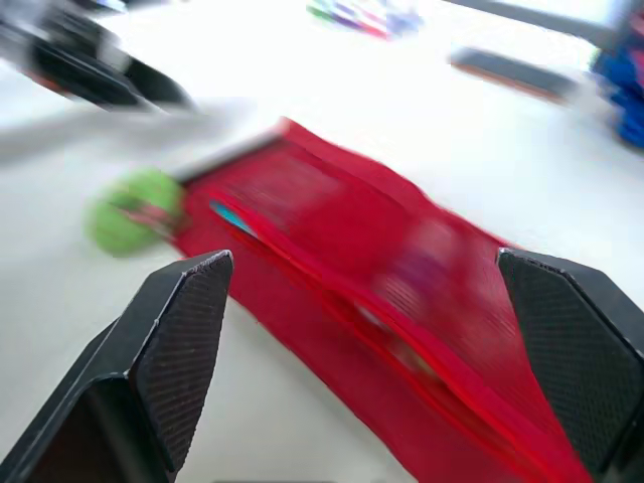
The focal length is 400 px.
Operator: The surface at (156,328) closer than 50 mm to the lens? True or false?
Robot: false
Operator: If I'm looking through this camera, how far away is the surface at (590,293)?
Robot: 68 mm
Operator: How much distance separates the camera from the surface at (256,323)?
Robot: 241 mm
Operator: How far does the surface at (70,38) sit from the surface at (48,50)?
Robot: 22 mm
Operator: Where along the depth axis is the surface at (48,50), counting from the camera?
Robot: 310 mm
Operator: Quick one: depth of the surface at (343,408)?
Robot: 205 mm
